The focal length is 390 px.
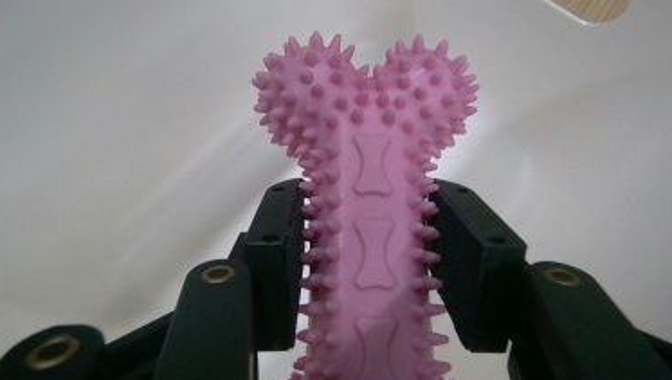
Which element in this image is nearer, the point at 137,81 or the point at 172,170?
the point at 137,81

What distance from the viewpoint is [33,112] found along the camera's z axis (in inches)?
5.36

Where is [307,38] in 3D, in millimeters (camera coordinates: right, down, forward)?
(-17, -88, 226)

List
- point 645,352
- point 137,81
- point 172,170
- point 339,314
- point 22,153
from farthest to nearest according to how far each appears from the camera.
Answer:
point 172,170
point 137,81
point 22,153
point 339,314
point 645,352

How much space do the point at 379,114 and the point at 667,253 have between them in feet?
0.766

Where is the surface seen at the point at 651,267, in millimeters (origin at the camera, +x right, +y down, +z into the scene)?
(181, 44, 226)

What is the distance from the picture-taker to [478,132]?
0.812 feet

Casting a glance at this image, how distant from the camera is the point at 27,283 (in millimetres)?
161

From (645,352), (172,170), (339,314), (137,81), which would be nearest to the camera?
(645,352)

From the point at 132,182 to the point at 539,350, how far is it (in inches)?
7.65

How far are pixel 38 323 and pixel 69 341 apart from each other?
14.3 cm

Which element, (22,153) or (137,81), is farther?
(137,81)

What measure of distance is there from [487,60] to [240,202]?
6.39 inches

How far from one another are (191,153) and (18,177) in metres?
0.086

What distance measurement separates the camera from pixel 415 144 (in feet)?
0.290

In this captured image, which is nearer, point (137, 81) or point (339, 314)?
point (339, 314)

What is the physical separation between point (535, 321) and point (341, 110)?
0.055m

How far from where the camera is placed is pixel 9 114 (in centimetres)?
13.0

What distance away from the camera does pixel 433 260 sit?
8.1 cm

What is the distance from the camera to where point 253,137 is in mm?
237

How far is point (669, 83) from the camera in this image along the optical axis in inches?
6.31

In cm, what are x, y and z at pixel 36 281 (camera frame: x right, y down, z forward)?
(-13.0, 4.0, 16.6)

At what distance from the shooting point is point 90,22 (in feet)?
0.437
